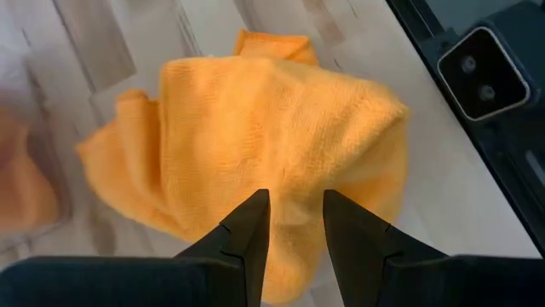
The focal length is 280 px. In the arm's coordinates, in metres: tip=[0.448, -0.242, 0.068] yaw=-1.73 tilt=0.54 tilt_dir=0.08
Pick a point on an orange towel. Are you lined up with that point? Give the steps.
Orange towel: at (260, 120)
Spot straight below the gripper: (301, 204)
Offset right in the image ≈ -0.021 m
Offset up in the image ≈ 0.040 m
Image right, in the arm's axes = (cos(yaw), sin(yaw)) = (cos(-1.73), sin(-1.73)) = (-0.159, -0.987)
Image up, in the arm's axes = (-sin(yaw), cos(yaw)) = (0.987, -0.159)
Move = offset right × image right + offset up × image up = -0.021 × (-0.159, -0.987) + 0.040 × (0.987, -0.159) = (0.043, 0.014) m
Goal = tip + move = (0.448, -0.242) + (0.043, 0.014) = (0.491, -0.228) m
Distance to move = √(0.043² + 0.014²) = 0.045 m
Lined up (within 0.02 m)? 0.045 ≥ 0.02, so no
